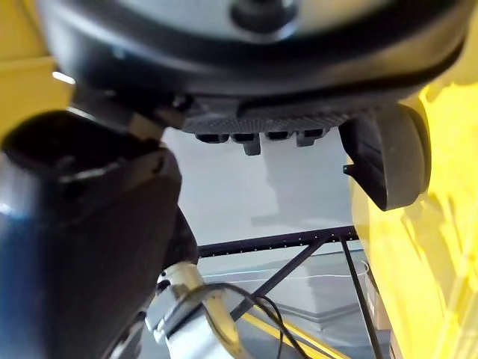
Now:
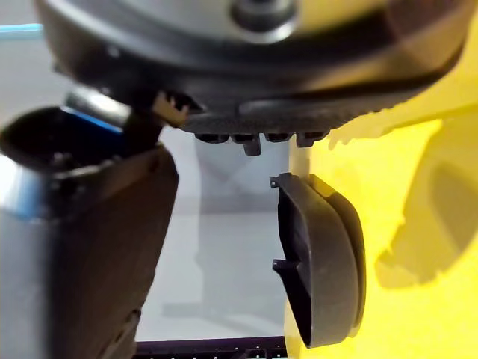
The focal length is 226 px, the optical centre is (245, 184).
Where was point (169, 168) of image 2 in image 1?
on the gripper
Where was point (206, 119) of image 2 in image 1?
on the gripper
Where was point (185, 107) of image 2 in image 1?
on the gripper
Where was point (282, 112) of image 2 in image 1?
on the gripper
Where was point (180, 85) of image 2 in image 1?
on the gripper
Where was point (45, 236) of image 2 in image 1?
on the gripper
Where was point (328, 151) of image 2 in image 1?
hidden
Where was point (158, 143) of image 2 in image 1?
on the gripper
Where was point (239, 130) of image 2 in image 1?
on the gripper
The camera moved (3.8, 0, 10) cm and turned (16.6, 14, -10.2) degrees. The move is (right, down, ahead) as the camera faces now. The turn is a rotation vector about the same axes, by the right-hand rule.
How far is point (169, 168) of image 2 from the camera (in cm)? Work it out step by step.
Match in image 1: it moves with the camera, so can't triangulate
Estimated depth ≈ 6.2 cm
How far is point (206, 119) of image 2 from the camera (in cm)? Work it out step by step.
Match in image 1: it moves with the camera, so can't triangulate
Estimated depth ≈ 7.1 cm
